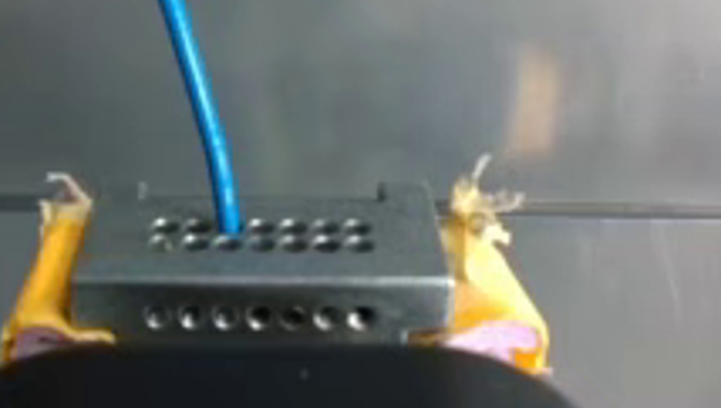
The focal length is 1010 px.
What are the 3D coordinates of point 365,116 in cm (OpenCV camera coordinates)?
(0.1, -1.9, 21.7)

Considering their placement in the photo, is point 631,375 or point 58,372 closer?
point 58,372

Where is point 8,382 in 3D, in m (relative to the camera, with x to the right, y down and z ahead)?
(-0.029, 0.015, 0.081)

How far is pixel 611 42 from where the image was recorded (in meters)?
0.203

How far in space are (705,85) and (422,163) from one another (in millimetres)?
57

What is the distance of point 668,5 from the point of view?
7.86 inches

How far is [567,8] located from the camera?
203 mm

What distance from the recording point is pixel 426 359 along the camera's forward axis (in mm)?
86

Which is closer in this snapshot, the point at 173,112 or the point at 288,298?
the point at 288,298

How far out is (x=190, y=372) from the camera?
0.272ft

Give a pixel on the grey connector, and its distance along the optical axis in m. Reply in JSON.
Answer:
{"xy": [264, 251], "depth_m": 0.115}

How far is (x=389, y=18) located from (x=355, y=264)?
0.107m

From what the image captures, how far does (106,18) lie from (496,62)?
0.086 metres

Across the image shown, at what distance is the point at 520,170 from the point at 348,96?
3.9 cm

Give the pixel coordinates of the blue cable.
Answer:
[176, 5]

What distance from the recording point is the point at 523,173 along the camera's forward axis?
215 mm

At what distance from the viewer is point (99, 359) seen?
0.083 metres

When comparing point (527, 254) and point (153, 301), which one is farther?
point (527, 254)

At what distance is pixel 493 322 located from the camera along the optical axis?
0.117 meters
